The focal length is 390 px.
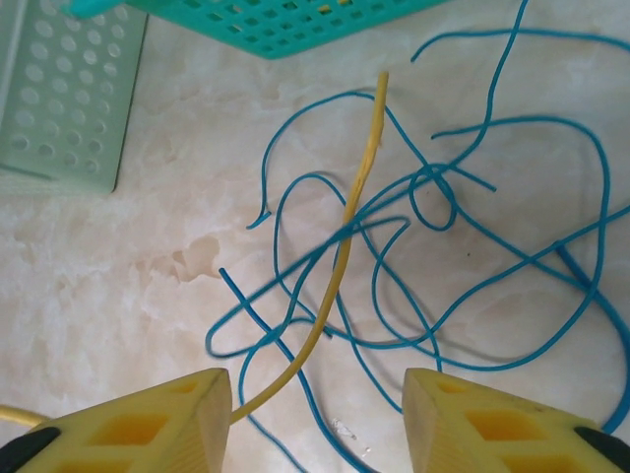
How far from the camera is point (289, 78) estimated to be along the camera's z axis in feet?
0.739

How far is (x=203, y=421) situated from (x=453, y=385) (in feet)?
0.166

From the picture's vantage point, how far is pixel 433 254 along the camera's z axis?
16.9 centimetres

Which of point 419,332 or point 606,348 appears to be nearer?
point 606,348

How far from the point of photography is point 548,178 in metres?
0.152

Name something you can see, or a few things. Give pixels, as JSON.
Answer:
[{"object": "yellow cable", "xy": [345, 246]}]

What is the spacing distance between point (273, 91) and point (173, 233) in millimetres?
110

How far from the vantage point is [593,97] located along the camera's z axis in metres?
0.149

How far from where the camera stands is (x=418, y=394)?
0.266 feet

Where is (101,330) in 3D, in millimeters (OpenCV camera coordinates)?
(-151, 64, 272)

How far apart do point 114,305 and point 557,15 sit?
30.0 centimetres

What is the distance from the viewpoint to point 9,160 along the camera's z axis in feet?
0.728

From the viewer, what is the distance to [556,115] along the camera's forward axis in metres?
0.155

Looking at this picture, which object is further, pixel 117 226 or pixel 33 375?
pixel 33 375

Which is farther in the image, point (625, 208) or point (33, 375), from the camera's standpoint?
point (33, 375)

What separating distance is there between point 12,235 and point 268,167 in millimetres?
293

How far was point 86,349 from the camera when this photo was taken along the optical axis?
277 millimetres

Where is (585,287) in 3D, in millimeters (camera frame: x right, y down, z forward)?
(99, 17, 140)
